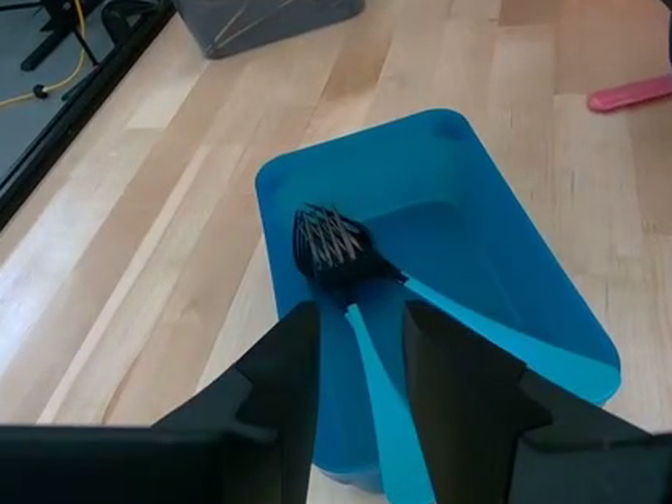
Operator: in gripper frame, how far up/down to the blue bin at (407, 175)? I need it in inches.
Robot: down by 1.0 in
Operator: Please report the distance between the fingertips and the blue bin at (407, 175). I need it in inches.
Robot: 9.3 in
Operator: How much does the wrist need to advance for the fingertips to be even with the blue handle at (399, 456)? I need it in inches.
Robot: 2.2 in
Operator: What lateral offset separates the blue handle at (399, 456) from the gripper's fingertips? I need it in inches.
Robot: right by 0.9 in
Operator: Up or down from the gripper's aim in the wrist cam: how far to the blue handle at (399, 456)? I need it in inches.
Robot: down by 3.5 in
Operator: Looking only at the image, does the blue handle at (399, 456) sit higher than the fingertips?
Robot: no
